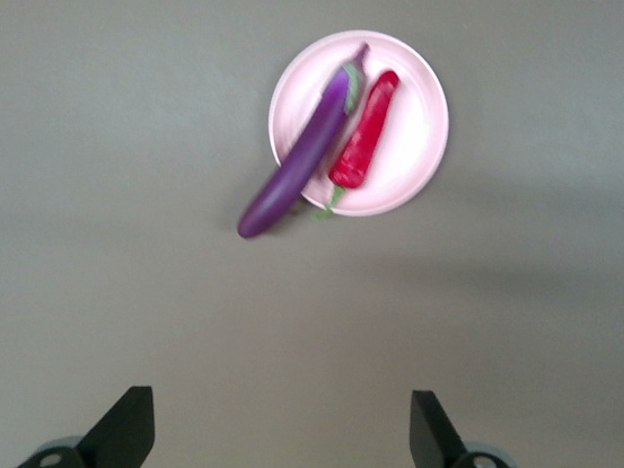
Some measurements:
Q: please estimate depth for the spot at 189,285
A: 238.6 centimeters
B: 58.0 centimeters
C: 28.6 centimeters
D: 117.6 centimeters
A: B
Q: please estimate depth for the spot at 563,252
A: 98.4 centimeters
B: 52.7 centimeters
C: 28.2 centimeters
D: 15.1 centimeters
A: B
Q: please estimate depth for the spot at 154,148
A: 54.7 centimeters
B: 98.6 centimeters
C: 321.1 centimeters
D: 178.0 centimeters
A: A
